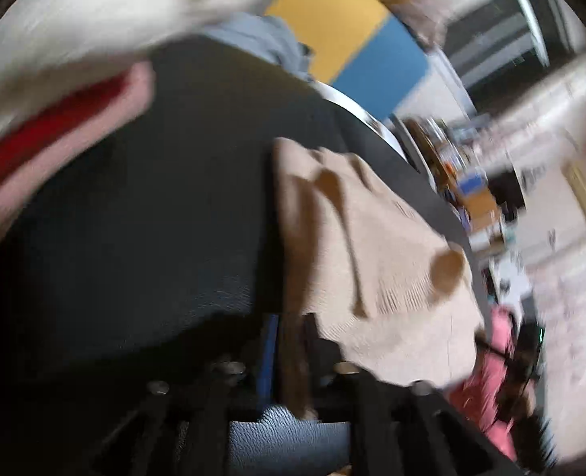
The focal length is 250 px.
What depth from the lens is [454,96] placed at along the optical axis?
1.245 meters

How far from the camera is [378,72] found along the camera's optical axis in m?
0.864

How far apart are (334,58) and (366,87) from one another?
0.210 meters

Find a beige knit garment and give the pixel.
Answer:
(375, 254)

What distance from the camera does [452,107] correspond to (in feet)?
4.284

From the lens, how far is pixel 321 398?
0.222 feet

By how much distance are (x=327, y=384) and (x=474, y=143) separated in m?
1.970

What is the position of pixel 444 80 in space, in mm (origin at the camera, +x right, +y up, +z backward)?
(974, 1037, -1139)

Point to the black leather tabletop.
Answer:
[154,214]

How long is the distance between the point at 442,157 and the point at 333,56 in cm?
95.9

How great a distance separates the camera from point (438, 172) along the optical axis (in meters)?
1.246

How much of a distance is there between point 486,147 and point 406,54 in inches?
41.18

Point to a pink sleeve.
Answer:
[492,376]

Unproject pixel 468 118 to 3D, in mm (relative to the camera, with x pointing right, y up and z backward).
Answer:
(1272, 891, -1320)

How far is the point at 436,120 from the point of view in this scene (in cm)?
137.7

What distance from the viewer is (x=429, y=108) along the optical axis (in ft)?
4.246

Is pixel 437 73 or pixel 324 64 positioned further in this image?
pixel 437 73

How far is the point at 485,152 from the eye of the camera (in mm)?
1349
